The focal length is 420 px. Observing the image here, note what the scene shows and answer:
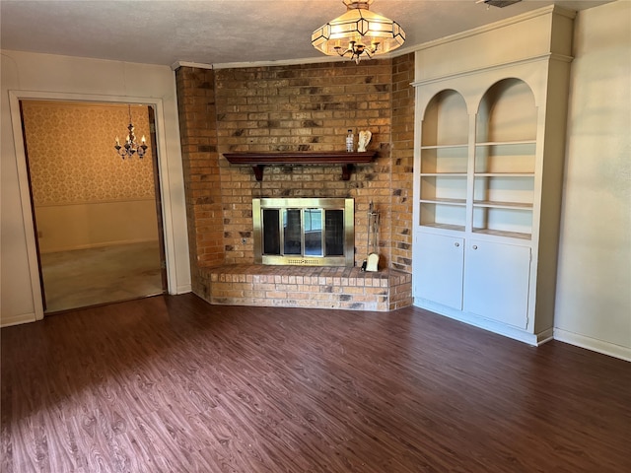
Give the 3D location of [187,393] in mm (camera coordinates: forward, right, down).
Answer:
(2656, -808, 995)

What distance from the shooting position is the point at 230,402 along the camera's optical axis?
2551 mm

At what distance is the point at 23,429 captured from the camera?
2336 mm

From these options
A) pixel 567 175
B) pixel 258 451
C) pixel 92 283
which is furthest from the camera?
pixel 92 283

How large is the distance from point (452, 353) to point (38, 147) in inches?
277

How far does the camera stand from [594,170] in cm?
302

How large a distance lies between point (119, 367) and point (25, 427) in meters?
0.73

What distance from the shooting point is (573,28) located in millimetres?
3021

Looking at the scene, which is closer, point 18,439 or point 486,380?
point 18,439

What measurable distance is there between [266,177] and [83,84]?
6.38 ft

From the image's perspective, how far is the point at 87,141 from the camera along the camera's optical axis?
7.25m

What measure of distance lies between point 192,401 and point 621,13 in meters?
3.74

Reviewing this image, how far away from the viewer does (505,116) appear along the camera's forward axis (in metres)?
3.50

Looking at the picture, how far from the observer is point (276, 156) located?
13.6 ft

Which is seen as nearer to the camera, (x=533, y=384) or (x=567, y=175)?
(x=533, y=384)

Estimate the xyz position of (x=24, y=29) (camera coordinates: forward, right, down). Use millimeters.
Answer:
(3084, -2140, -1524)

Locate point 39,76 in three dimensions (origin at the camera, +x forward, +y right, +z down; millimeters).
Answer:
(3799, -2493, -1449)

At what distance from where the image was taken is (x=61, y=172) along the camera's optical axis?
711cm

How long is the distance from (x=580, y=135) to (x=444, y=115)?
1211mm

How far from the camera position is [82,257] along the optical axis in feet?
22.1

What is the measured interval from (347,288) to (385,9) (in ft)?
7.84

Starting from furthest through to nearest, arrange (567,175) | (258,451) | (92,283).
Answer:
1. (92,283)
2. (567,175)
3. (258,451)
